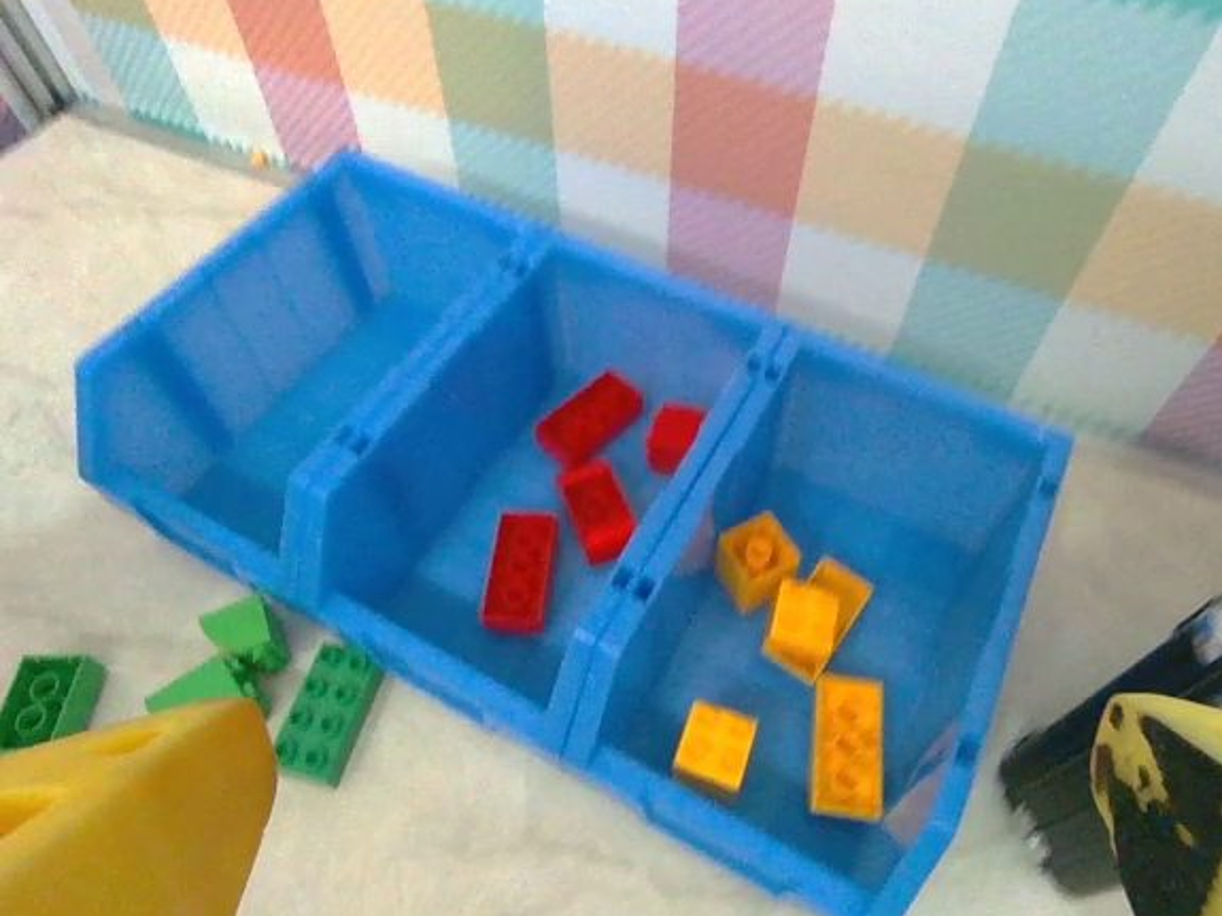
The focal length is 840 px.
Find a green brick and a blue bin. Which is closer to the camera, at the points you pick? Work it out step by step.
Green brick: pixel (313, 744), depth ≈ 40.2 cm
Blue bin: pixel (889, 472), depth ≈ 47.0 cm
Compare the depths: 40.2 < 47.0
Answer: green brick
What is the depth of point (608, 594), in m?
0.353
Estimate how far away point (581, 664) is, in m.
0.344
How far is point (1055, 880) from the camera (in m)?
0.372
